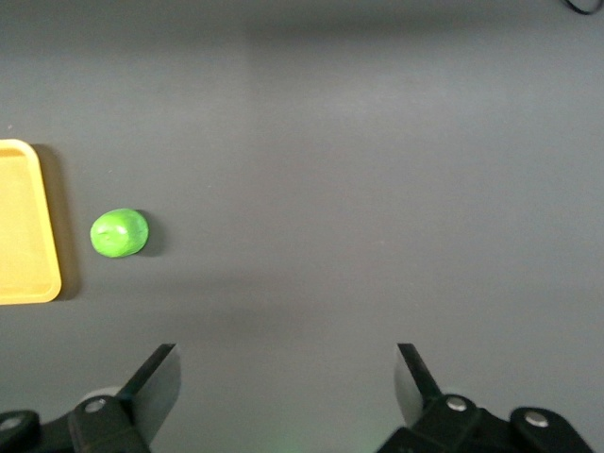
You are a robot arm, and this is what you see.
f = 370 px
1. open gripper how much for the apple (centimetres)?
8.5
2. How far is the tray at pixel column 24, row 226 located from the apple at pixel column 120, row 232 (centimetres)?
21.2
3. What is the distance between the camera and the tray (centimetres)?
61.0
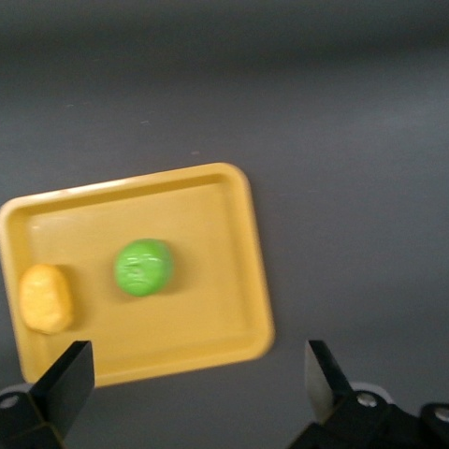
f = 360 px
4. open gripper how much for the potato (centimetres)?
6.7
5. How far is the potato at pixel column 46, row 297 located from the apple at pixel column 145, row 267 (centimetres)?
13.6
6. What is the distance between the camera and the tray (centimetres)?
50.3
